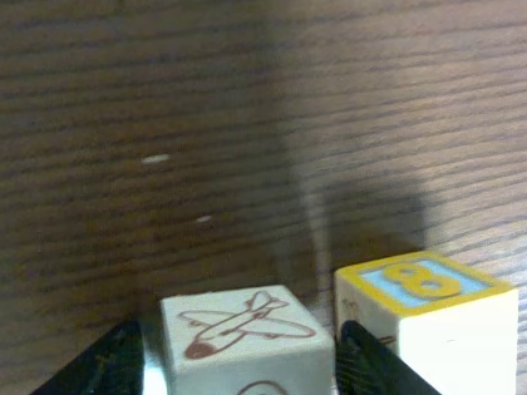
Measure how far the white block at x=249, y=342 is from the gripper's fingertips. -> Around 2.2 cm, I'd say.
